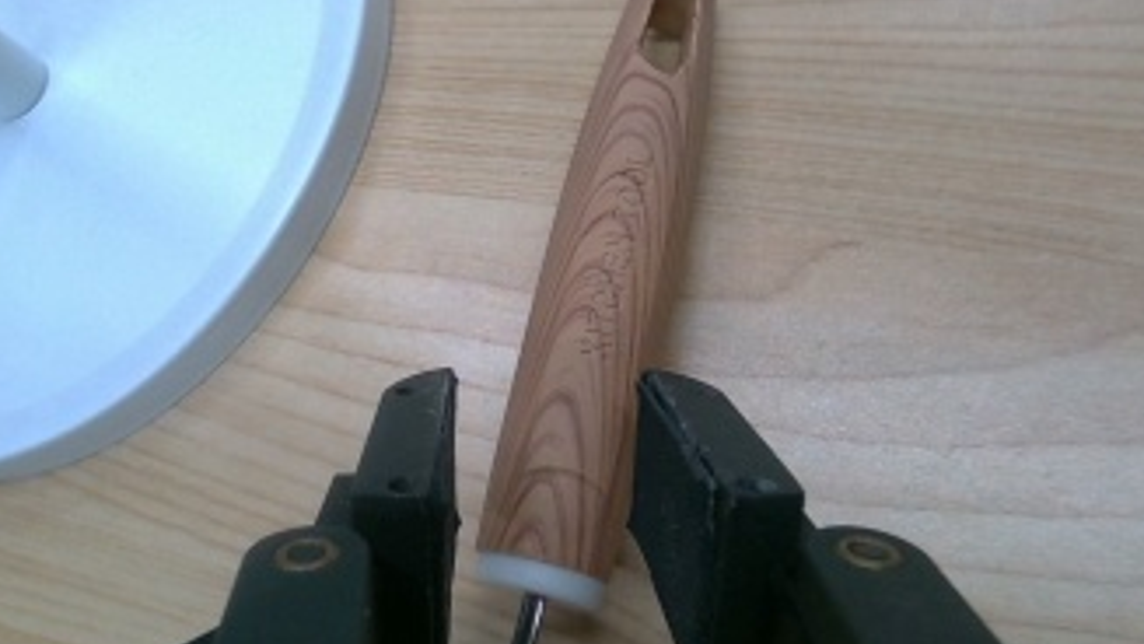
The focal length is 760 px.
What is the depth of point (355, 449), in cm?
15.6
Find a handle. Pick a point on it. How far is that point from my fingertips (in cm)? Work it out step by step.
Where the fingertips would meet: at (561, 453), depth ≈ 11.2 cm
Handle: at (551, 530), depth ≈ 11.0 cm
Forward = object depth - fingertip depth = 11.0 - 11.2 = -0.2 cm
Right of the fingertips ≈ -0.2 cm
Down from the fingertips ≈ 1.1 cm
Distance = √(forward² + right² + down²) = √((-0.2)² + (-0.2)² + 1.1²) = 1.1 cm
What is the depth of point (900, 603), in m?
0.064
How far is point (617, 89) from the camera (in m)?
0.136
